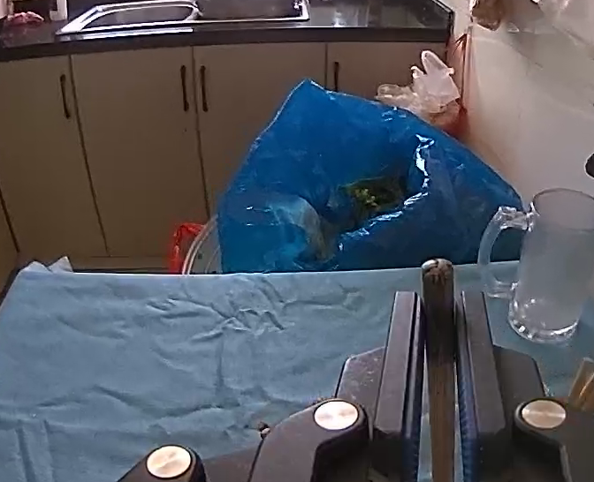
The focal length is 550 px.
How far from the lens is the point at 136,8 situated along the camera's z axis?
1636 millimetres

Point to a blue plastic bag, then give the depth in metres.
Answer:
(348, 196), 0.906 metres

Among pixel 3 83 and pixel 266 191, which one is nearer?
pixel 266 191

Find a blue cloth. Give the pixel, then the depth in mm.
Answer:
(136, 372), 525 mm

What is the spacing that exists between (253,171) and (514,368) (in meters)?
0.73

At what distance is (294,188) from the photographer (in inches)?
33.70

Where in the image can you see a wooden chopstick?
(438, 461)

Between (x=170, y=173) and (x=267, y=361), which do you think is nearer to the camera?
(x=267, y=361)

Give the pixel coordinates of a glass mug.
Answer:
(556, 267)

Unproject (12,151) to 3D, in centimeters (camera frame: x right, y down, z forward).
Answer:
(-91.8, -24.1, 154.0)

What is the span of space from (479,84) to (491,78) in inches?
2.86

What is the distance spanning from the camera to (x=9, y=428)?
1.492ft

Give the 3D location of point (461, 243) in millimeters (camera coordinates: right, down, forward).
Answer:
(229, 5, 734)

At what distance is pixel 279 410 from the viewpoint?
1.595 feet

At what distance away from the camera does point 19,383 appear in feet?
1.65

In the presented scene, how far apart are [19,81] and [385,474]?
5.432 feet

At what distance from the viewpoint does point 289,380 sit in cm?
51.5

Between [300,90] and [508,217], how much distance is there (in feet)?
1.41

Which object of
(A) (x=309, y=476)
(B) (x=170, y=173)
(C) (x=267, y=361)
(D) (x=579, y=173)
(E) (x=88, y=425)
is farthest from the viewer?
(B) (x=170, y=173)

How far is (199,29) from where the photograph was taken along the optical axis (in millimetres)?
1371

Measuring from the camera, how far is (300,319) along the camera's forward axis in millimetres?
587
